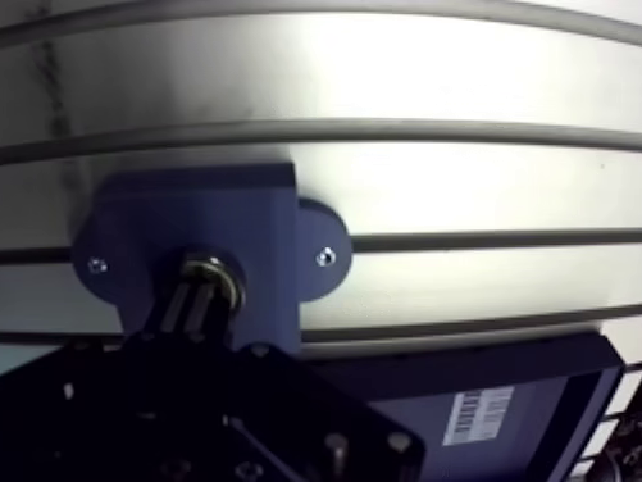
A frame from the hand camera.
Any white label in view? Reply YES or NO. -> YES
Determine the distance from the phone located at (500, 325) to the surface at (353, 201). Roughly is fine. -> I can't tell, because I don't see any phone.
